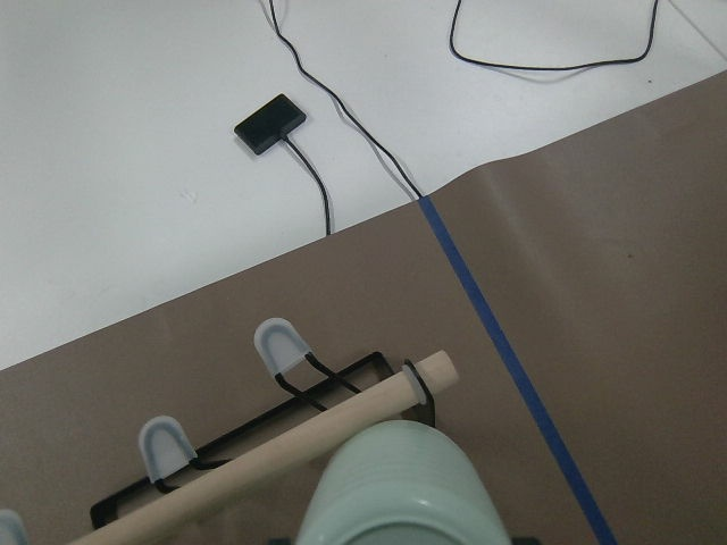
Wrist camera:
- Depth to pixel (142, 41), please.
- 65.9 cm.
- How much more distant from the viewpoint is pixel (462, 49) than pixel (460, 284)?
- 19.7 cm.
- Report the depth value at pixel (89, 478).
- 37.2 cm.
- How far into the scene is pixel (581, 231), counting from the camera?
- 40.8 cm.
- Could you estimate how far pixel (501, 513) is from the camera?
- 33.7 cm.
